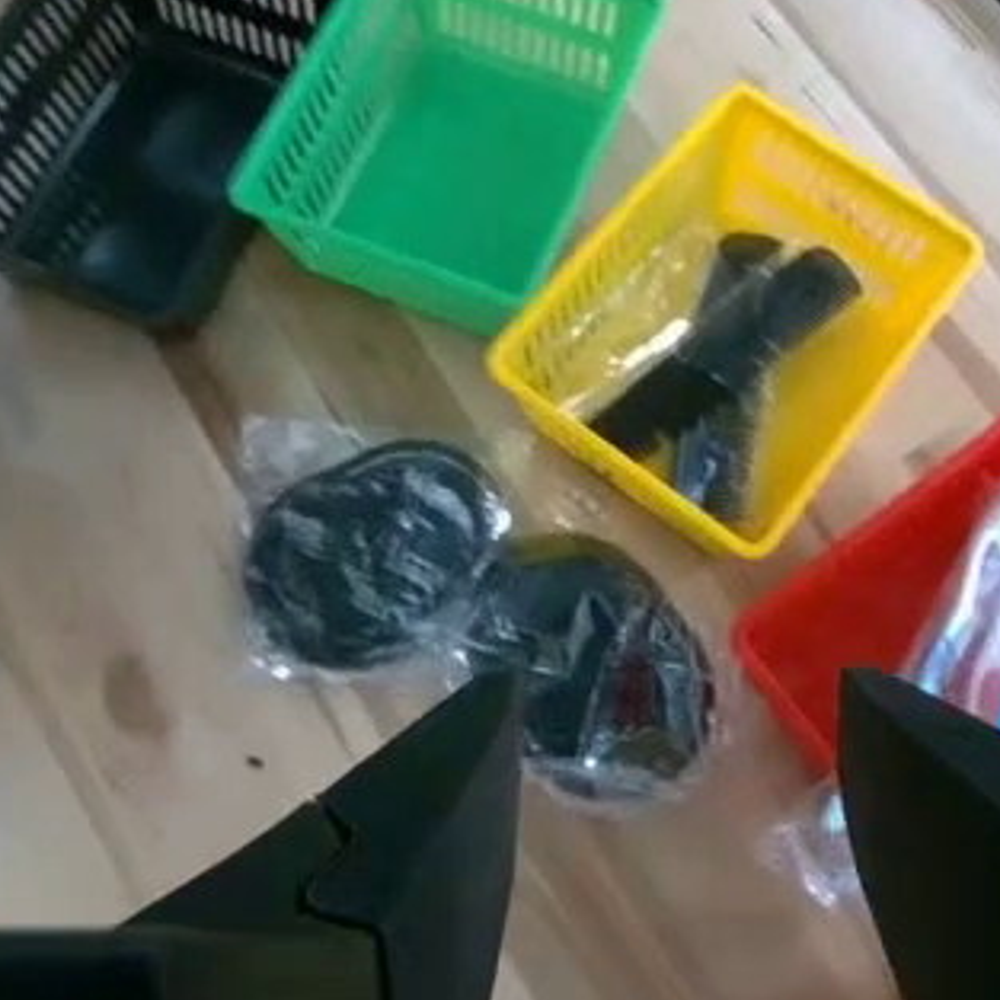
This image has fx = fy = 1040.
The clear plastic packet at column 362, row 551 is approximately 8.9 centimetres in width.
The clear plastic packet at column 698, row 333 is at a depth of 39.9 centimetres.
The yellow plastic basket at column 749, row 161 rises 5.0 centimetres from the table.
